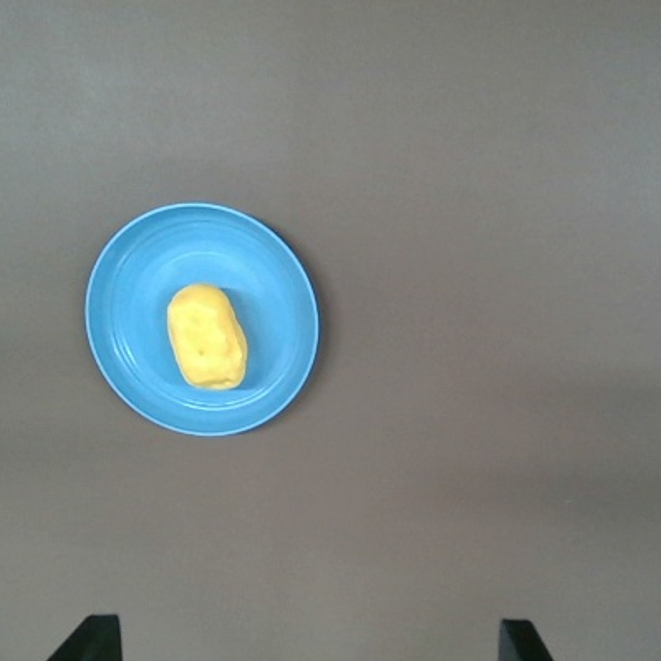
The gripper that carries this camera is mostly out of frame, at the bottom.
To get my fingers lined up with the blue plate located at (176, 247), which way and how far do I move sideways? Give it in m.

Left: 0.140 m.

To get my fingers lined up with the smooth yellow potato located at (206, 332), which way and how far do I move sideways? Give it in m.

Left: 0.108 m.

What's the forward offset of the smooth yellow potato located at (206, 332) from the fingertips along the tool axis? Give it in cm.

36.4 cm.

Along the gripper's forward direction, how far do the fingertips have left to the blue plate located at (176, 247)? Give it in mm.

398 mm.

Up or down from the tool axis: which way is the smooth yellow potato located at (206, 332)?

Up.

